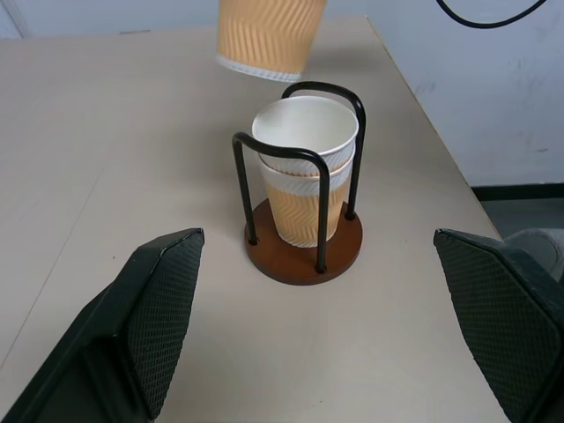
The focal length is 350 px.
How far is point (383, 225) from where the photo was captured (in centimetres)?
31.8

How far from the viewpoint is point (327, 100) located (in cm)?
25.2

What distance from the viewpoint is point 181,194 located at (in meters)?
0.353

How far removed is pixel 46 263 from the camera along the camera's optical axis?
307 millimetres

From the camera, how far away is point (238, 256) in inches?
11.79

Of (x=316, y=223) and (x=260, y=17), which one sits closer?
(x=260, y=17)

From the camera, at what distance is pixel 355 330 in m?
0.255

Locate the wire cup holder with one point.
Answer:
(304, 255)

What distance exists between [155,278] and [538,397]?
0.248 feet

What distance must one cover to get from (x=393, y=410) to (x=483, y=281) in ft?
0.593

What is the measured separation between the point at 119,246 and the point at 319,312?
19.0 centimetres

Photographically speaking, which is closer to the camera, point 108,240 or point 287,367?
point 287,367

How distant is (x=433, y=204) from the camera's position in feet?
1.086

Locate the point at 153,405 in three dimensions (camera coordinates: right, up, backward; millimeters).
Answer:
(-26, -39, -69)

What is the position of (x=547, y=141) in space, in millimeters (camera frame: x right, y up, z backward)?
(793, 216, -1022)

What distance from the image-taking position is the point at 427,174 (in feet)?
1.176

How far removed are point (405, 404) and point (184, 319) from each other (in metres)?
0.195

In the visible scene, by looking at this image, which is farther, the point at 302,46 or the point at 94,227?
the point at 94,227
